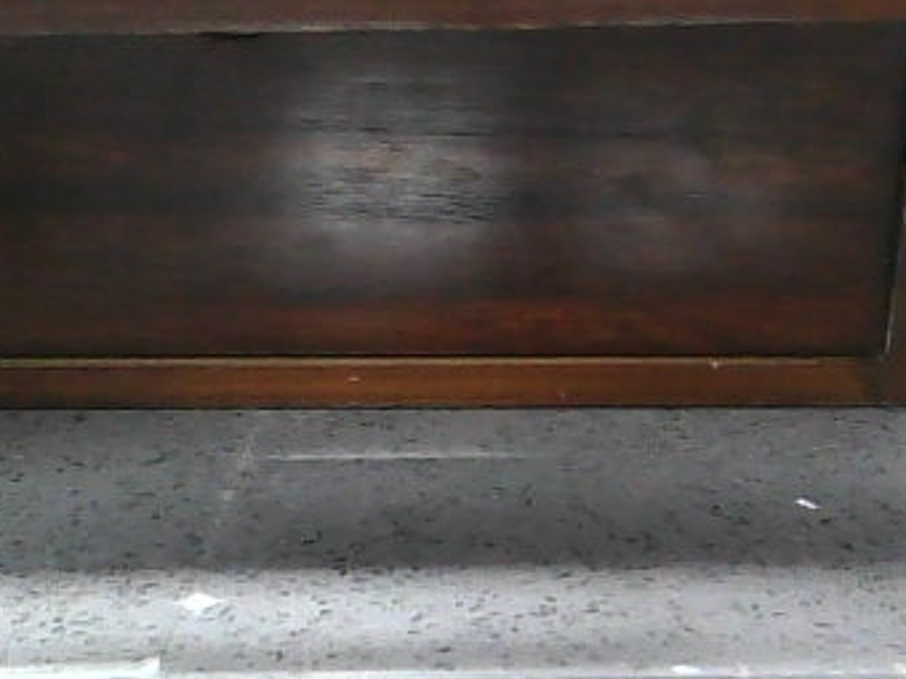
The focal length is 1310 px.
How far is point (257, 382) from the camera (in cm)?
34.3
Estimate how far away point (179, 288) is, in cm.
33.4
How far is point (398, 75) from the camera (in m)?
0.316
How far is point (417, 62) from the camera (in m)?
0.315
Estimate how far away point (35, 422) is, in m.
0.344
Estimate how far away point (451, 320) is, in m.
0.340
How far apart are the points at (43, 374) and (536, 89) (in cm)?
14.8
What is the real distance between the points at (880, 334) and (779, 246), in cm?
3.6
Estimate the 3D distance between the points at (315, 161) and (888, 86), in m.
0.141
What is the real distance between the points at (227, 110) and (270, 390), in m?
0.072
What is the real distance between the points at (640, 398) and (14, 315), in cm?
16.3
